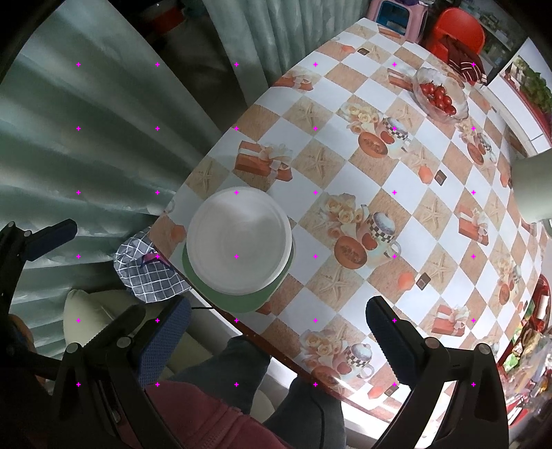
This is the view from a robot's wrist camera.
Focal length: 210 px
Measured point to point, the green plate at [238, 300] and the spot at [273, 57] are thirty-two inches apart.
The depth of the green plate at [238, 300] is ten inches.
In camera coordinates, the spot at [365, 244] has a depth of ten inches.
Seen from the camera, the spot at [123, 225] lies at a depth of twenty-three inches.
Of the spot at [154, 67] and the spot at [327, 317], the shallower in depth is the spot at [327, 317].
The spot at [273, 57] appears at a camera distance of twenty-three inches.
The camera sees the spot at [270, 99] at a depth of eleven inches.
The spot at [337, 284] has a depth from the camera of ten inches.
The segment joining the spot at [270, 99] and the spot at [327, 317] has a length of thirteen inches.
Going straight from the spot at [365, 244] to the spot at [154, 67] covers twenty-one inches.
